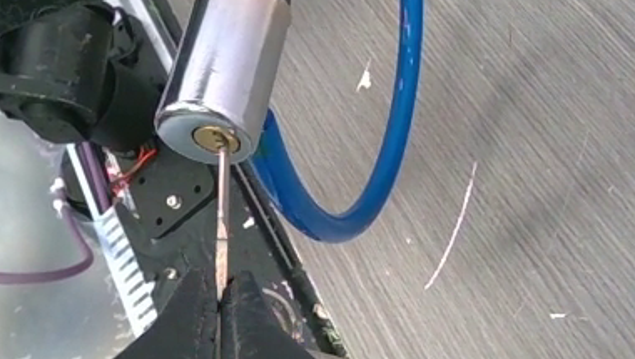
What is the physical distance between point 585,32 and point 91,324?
1.302 ft

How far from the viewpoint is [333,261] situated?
0.462m

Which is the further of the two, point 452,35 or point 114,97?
point 114,97

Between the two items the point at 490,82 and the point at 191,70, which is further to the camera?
the point at 490,82

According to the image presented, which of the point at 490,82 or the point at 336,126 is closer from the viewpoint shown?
the point at 490,82

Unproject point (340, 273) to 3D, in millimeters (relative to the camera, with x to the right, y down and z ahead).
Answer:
(13, 59, 458)

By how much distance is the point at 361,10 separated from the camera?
502mm

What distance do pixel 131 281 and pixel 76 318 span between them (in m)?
0.064

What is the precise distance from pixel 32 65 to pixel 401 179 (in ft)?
0.798

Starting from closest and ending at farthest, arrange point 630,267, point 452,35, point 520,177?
point 630,267 < point 520,177 < point 452,35

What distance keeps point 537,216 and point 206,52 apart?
0.290 m

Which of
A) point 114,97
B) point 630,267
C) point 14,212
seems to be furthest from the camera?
point 14,212

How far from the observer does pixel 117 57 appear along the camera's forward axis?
58.1 cm

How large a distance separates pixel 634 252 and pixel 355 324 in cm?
15.8

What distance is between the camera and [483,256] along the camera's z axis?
420 mm

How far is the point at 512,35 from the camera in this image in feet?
1.464

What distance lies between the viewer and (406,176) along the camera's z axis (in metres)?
0.455

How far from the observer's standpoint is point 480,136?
17.26 inches

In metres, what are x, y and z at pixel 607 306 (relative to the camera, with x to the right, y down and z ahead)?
(0.145, 0.064, 0.383)

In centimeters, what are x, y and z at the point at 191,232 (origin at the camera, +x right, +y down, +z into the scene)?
(-9.2, 3.9, 51.6)

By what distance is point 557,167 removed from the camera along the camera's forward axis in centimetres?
41.3

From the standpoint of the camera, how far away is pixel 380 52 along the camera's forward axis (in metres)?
0.486
